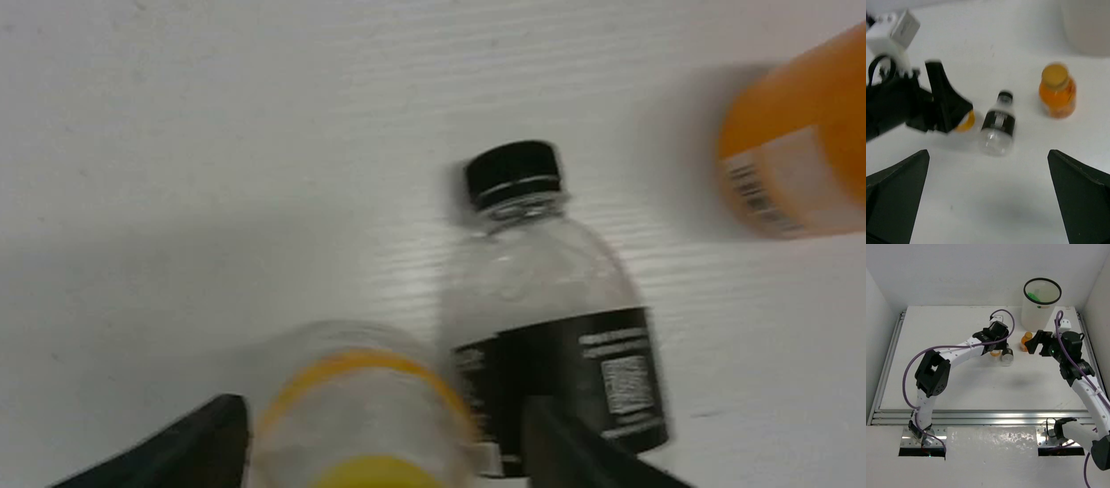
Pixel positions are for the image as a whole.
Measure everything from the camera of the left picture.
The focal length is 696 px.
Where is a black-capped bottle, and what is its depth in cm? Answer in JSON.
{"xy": [557, 326], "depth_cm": 19.4}
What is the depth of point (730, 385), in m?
0.26
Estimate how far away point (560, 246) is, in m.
0.21
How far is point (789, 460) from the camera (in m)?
0.26
